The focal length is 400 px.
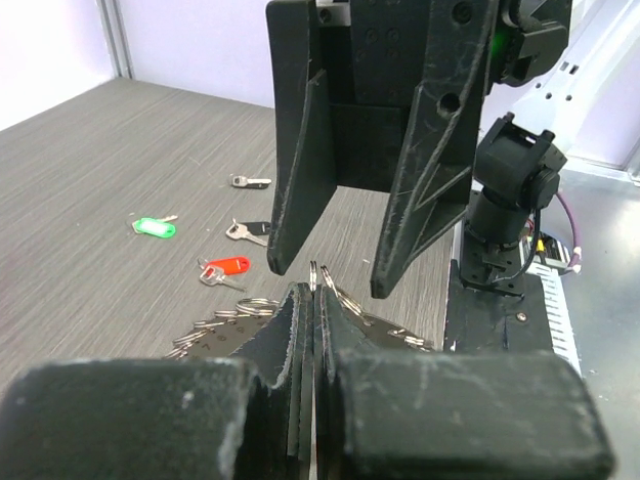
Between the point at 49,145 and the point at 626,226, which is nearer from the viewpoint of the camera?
the point at 626,226

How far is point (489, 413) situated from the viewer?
0.103 feet

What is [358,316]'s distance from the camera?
0.40 metres

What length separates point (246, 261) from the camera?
1.461ft

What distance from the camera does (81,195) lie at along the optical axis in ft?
1.69

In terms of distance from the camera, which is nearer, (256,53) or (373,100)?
(373,100)

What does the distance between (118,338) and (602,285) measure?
0.53 meters

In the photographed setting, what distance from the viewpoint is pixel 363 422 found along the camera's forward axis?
0.03 meters

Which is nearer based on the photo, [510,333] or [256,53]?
[510,333]

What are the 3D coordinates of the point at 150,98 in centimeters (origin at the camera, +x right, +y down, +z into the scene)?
(-31.9, -26.5, 75.4)

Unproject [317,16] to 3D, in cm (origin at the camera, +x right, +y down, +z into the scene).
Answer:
(-0.1, -9.9, 17.9)

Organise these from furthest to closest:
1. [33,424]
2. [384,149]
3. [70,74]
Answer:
[70,74], [384,149], [33,424]

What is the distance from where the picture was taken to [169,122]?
688 millimetres

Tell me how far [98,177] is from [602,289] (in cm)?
65.3

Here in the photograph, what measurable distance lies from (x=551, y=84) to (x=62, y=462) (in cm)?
47.2

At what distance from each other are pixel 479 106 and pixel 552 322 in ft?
1.09

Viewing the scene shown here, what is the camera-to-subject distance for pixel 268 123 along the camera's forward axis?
0.72 m

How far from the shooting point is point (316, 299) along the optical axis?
0.415ft

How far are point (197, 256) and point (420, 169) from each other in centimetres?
34.2

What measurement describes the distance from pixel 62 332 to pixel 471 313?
1.295 feet

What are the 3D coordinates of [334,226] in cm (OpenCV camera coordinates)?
(1.8, -1.7, 50.9)

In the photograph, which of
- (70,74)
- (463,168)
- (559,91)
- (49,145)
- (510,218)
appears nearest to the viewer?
(463,168)

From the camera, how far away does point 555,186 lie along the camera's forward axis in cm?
42.2
